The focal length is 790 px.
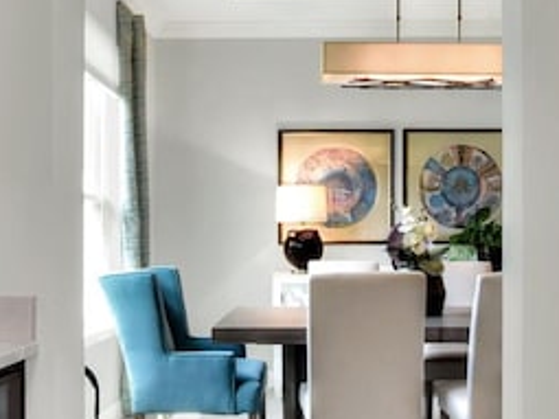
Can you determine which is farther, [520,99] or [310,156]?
[310,156]

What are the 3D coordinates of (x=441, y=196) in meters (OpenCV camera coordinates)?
(1.20, -0.09, 5.84)

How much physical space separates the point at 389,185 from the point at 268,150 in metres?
0.93

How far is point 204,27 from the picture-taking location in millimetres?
5887

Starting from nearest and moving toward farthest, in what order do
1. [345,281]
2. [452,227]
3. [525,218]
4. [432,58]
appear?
1. [525,218]
2. [345,281]
3. [432,58]
4. [452,227]

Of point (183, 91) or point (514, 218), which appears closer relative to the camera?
point (514, 218)

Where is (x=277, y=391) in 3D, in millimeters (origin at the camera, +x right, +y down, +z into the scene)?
(-17, 1345, 5771)

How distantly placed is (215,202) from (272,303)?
0.87 metres

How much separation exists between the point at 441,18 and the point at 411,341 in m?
3.38

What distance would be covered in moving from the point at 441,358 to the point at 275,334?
0.97 m

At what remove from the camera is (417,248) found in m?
4.00

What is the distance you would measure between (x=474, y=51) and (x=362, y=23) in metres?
1.86

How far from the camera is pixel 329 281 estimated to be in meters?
3.14

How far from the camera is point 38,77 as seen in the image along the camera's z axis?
180 centimetres

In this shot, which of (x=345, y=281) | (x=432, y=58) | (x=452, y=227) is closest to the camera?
(x=345, y=281)

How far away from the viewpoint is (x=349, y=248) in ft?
19.1

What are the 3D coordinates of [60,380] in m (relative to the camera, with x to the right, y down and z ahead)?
(-0.51, 0.40, 1.82)

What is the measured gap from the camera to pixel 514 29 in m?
1.85

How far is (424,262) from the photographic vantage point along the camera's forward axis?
4015 millimetres

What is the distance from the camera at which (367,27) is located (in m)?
5.90

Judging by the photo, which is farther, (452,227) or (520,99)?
(452,227)

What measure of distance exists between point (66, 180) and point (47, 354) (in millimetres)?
412

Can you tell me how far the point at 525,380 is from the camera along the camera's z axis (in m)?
1.69
